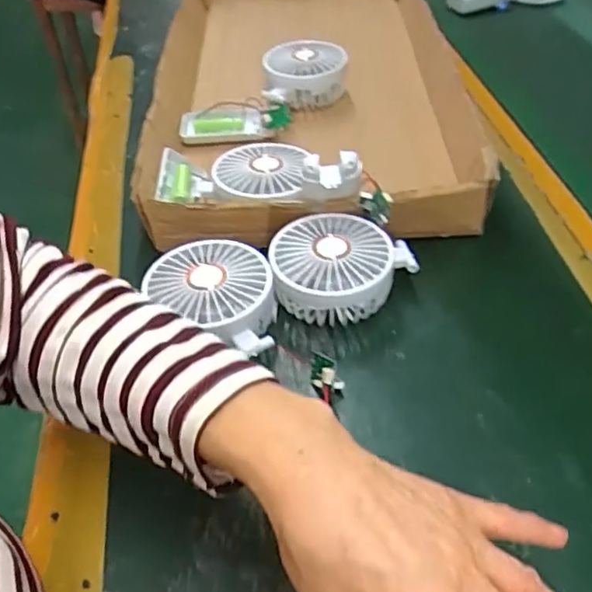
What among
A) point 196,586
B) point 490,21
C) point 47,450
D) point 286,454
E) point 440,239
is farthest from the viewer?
point 490,21

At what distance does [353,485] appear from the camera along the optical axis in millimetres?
231

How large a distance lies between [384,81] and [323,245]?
40.6cm

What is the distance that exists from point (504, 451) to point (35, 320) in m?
0.267

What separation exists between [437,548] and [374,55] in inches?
27.30

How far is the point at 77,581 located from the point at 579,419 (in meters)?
0.302

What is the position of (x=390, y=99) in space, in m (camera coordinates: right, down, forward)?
(0.114, -0.236, 0.742)

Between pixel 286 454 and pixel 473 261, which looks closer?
pixel 286 454

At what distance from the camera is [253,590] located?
0.303m

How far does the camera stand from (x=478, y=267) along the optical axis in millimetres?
486

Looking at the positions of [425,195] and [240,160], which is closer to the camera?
[425,195]

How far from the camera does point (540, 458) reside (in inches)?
13.60

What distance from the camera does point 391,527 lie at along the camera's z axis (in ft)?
0.740

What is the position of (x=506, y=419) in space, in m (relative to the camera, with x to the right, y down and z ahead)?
(0.131, 0.077, 0.368)

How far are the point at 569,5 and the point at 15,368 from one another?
0.912 meters

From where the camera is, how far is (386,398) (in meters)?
0.390

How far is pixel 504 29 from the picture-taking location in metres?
0.901

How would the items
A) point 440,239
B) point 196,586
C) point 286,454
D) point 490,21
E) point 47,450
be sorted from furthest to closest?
point 490,21
point 440,239
point 47,450
point 196,586
point 286,454

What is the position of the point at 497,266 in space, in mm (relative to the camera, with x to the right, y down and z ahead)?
(162, -24, 484)

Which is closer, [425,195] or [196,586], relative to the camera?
[196,586]

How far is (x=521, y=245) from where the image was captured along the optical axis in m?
0.496

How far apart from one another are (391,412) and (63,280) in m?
0.208

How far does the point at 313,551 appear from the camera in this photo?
224 millimetres
